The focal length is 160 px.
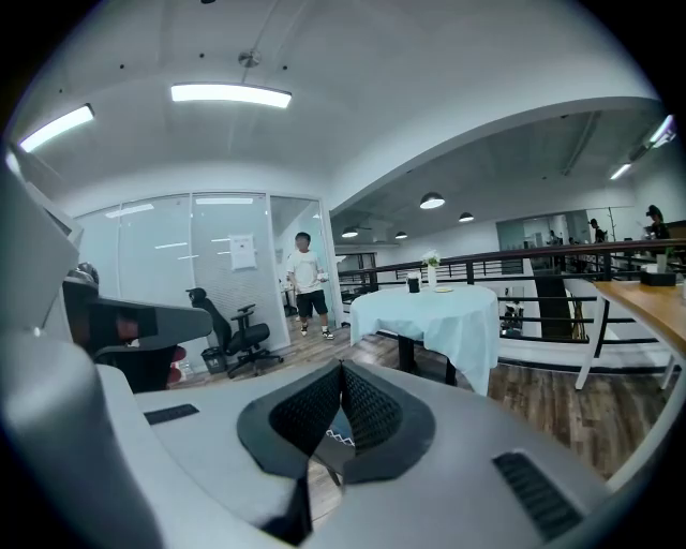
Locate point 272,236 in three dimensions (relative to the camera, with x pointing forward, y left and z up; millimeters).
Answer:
(2208, 1025, 615)

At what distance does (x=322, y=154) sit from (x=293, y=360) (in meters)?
3.524

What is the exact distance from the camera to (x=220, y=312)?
1.752m

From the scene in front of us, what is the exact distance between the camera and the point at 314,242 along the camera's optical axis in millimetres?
2966

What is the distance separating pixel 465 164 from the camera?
117.24 inches

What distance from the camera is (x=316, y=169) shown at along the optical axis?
2621mm

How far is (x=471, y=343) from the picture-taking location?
1.973ft

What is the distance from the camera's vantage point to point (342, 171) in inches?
95.18

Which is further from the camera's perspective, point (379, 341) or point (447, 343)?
point (379, 341)

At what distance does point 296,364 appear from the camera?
175.0cm

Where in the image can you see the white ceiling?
[354, 65]

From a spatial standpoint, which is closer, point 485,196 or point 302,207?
point 302,207

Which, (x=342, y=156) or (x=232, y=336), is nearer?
(x=232, y=336)

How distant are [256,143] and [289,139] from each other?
54.8 cm

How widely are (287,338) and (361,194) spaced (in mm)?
2436

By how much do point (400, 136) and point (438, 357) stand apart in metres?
2.515

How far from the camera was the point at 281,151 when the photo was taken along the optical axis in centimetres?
222.0

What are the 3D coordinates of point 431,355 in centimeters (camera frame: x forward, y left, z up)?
(146.6, -91.4, -79.7)
